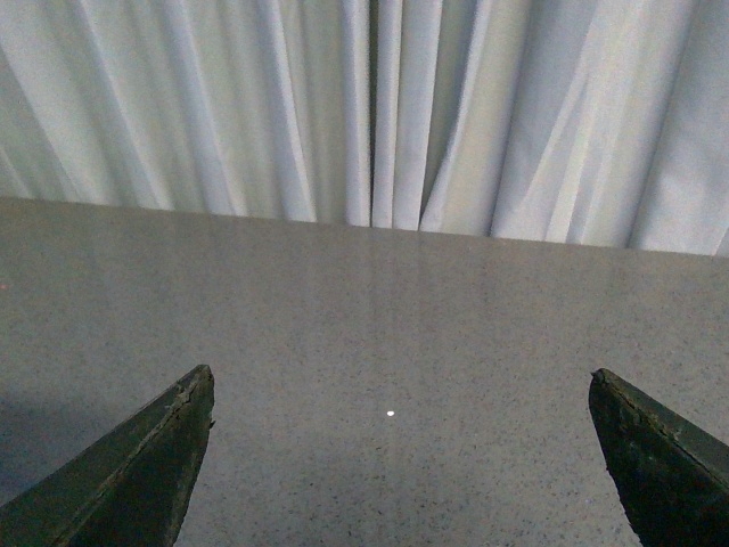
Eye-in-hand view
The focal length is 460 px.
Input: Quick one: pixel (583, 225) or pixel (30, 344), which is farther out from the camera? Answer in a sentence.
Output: That would be pixel (583, 225).
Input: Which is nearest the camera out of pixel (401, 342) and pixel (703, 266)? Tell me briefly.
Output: Going with pixel (401, 342).
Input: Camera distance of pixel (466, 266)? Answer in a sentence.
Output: Pixel (466, 266) sits about 594 mm away.
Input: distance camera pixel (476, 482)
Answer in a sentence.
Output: That's 329 mm.
